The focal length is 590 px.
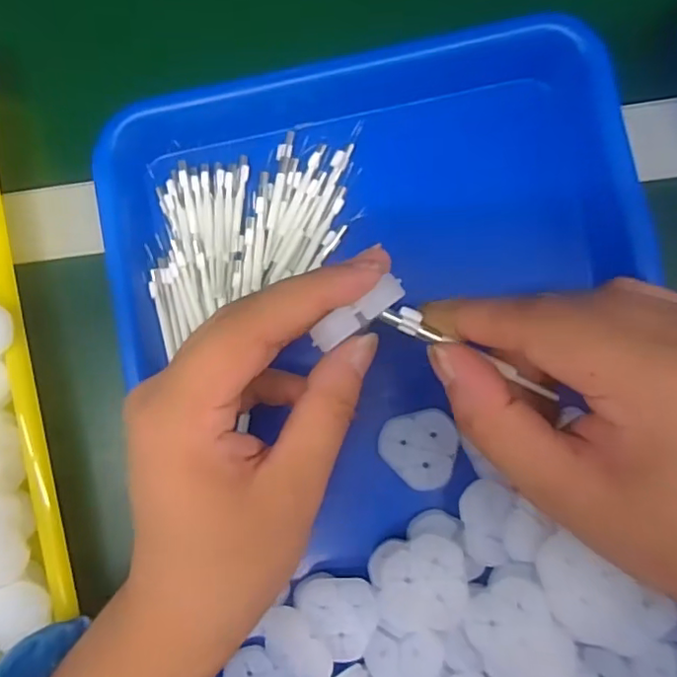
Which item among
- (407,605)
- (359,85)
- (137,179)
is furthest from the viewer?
(359,85)

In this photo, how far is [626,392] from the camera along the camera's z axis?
18.0 cm

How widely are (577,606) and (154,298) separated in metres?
0.232

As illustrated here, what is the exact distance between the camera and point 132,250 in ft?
0.938

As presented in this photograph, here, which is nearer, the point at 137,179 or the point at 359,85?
the point at 137,179

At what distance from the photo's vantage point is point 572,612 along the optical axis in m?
0.256

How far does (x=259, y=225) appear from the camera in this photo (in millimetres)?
293

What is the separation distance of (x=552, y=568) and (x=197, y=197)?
0.770ft

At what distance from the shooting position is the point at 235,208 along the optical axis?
295mm

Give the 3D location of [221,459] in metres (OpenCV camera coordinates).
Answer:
(-0.039, 0.039, 0.190)

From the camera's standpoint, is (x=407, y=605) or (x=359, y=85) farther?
(x=359, y=85)

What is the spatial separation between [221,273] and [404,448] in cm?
12.3

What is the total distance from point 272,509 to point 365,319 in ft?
0.236

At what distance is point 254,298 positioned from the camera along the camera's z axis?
191 mm

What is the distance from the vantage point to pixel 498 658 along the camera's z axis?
0.263 meters

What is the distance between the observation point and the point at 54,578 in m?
0.270

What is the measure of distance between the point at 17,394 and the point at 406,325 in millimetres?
192

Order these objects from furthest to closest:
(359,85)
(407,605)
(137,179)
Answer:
1. (359,85)
2. (137,179)
3. (407,605)

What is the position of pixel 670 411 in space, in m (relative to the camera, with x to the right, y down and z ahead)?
(0.092, 0.020, 0.176)

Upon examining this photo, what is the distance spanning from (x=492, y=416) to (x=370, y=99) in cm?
20.3

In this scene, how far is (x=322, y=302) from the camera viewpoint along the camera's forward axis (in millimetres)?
190

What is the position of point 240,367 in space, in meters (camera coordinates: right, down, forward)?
(-0.032, 0.009, 0.185)
